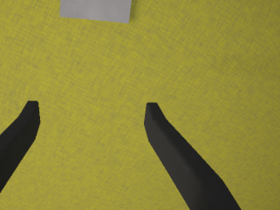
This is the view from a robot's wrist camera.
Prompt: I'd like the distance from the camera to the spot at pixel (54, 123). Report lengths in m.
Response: It's about 0.309 m away.

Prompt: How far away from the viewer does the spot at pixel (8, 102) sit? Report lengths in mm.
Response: Its depth is about 288 mm.

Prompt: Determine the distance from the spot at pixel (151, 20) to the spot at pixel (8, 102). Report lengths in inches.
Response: Straight line: 7.3 in.

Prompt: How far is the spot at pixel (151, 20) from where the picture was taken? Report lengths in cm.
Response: Looks like 27.0 cm.

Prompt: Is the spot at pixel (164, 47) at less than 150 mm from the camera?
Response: no

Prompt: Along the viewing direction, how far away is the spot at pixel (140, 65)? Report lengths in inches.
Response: Around 11.5 in.

